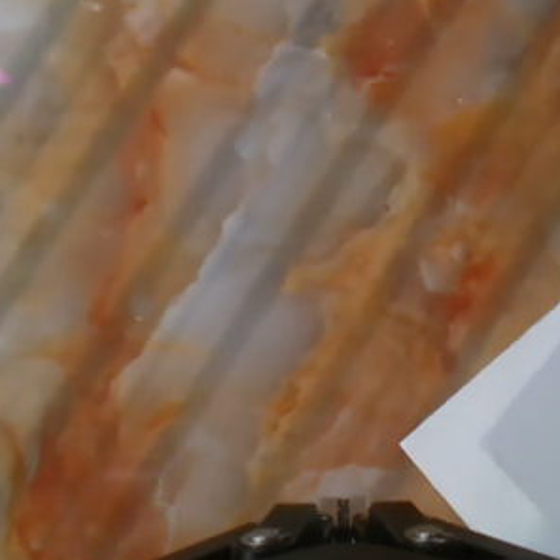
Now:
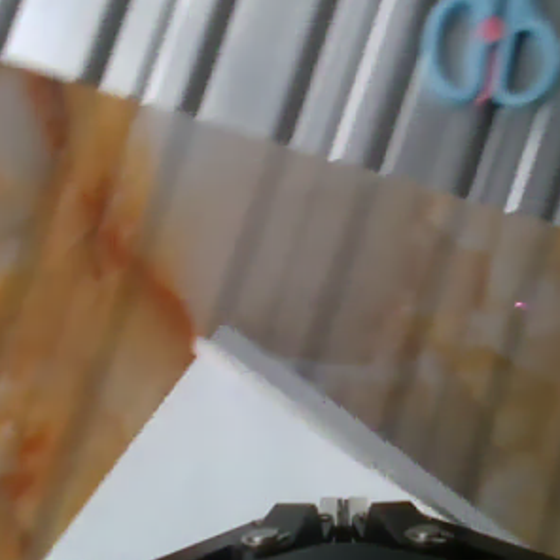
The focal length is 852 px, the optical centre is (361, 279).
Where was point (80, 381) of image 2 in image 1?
[533, 222]
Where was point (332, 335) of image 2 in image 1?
out of view
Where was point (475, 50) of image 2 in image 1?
out of view
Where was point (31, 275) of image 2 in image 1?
[511, 106]
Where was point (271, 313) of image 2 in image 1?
out of view
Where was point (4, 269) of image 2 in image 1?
[489, 95]
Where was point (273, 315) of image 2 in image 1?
out of view
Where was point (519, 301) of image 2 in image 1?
out of view
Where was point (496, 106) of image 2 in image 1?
out of view
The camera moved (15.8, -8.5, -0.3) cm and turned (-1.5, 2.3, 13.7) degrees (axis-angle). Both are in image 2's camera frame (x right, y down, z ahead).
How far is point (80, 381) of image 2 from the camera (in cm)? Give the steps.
Match in image 1: (533, 222)
Lens distortion: small
Corrected for the turn = (533, 222) rotated by (1.5, -2.3, -13.7) degrees = (477, 165)
Shift in x = 477 − 80 = 397 px
Pixels from centre = 477 − 361 = 116 px
Depth = (focal length × move right − pixels from centre × move ahead) / shift = (852 × 15.8 − 116 × (-0.3)) / 397 = (13461.6 − (-34.8)) / 397 = 13496.4 / 397 = 34.0 cm
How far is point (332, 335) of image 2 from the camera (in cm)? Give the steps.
Match in image 1: out of view, so can't triangulate
Estimated depth ≈ 35.6 cm
